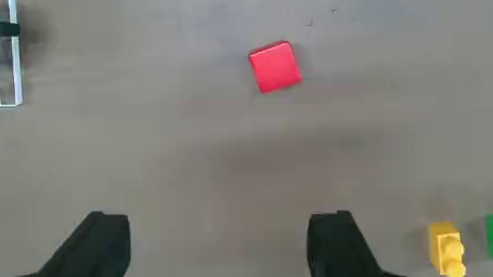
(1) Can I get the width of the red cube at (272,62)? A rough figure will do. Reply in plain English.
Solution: Roughly 5 cm.
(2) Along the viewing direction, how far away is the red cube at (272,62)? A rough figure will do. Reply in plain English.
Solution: The depth is 49 cm.
